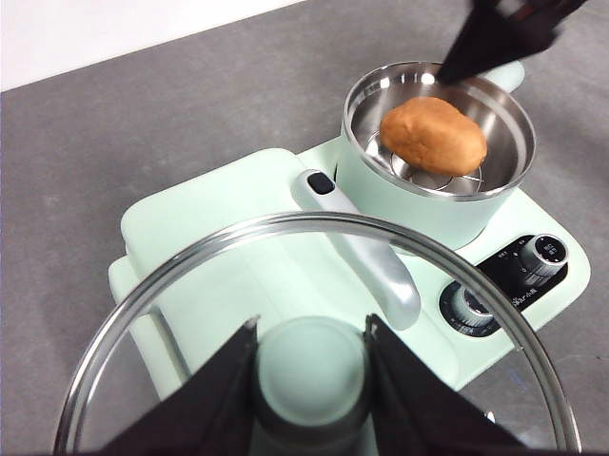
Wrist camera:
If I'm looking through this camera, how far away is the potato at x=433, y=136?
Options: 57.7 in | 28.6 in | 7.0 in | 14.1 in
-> 14.1 in
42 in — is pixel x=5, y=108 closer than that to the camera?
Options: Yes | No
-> Yes
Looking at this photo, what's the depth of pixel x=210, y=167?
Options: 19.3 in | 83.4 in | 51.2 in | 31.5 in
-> 19.3 in
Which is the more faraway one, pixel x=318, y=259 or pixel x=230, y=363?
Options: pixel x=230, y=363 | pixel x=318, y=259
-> pixel x=318, y=259
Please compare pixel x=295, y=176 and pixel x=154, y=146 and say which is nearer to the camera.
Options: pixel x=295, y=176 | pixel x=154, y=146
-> pixel x=295, y=176
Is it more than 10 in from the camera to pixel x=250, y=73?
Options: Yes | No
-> Yes
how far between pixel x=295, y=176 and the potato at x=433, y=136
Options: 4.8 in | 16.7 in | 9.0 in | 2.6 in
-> 4.8 in
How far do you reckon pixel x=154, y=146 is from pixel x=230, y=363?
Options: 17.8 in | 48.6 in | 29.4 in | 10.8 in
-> 17.8 in
